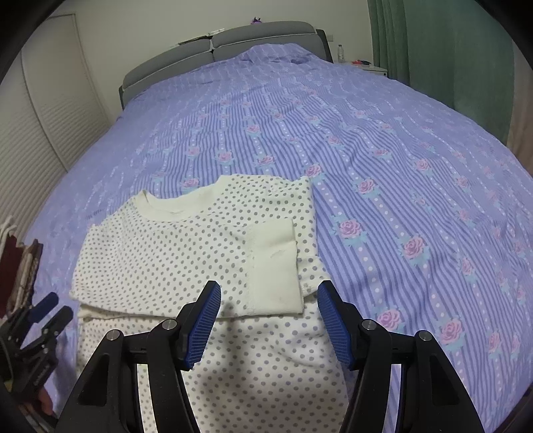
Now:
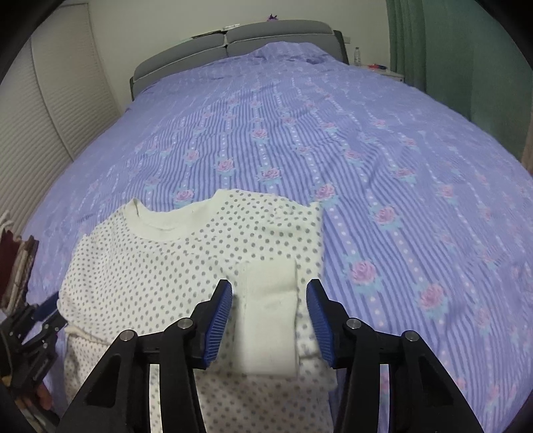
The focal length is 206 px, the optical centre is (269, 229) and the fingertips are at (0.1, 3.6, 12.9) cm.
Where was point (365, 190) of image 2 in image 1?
[348, 168]
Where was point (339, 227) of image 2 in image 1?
[326, 196]
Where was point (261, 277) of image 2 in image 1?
[264, 234]
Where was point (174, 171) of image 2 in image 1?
[178, 165]
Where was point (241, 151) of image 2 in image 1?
[238, 144]
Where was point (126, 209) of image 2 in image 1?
[136, 200]
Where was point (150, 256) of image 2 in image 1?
[164, 233]
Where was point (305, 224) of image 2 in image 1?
[297, 192]
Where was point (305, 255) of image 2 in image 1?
[300, 215]
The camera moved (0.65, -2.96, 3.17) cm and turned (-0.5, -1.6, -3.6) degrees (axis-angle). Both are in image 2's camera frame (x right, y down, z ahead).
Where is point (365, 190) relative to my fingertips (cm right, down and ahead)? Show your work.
In image 1: (348, 168)
Lens distortion: too large to triangulate
Estimated depth: about 18.8 cm
Right of the camera: about 9.7 cm
Down from the camera: about -3.9 cm
From the fingertips = (right, down, depth) - fingertips = (9.7, -3.9, 18.8) - (0.1, 3.6, 12.9) = (9.6, -7.5, 5.9) cm
Would closing now pinch that exact spot? no
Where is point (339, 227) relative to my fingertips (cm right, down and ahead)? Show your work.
In image 1: (326, 196)
Lens distortion: small
Without the rotation = (326, 196) rotated by (0.5, 1.6, 3.6) degrees = (334, 198)
Disparity in y = 198 - 227 = -29 px
Pixels from centre = 198 - 229 = -31 px
Depth = (focal length * move down - pixels from centre * move ahead) / disparity = (206 * (-2.96) - (-31) * 3.17) / (-29) = (-609.76 - (-98.27)) / (-29) = -511.49 / (-29) = 17.6 cm
Right of the camera: about 6.3 cm
Down from the camera: about -0.2 cm
From the fingertips = (right, down, depth) - fingertips = (6.3, -0.2, 17.6) - (0.1, 3.6, 12.9) = (6.2, -3.8, 4.7) cm
Would closing now pinch that exact spot? no
